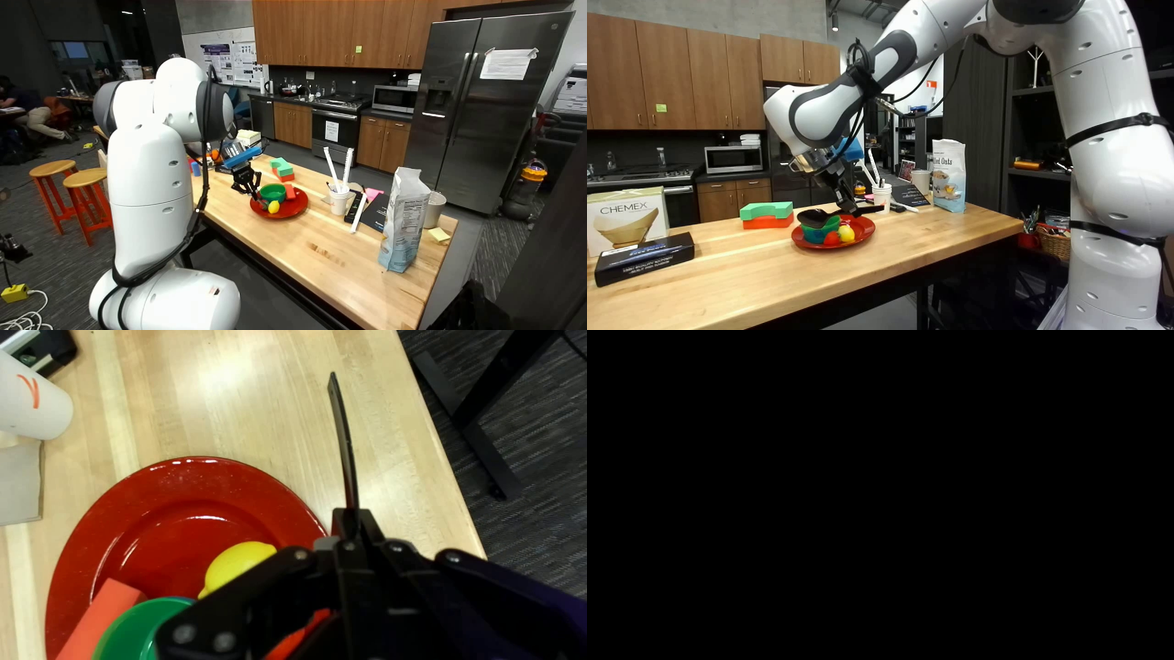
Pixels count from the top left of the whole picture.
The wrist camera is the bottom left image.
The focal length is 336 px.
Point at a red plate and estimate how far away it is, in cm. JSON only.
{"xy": [205, 483], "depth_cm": 29.5}
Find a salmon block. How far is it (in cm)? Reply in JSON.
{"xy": [98, 619], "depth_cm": 26.0}
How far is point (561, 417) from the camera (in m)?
1.256
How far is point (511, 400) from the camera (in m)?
1.300
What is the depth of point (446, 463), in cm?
27.3
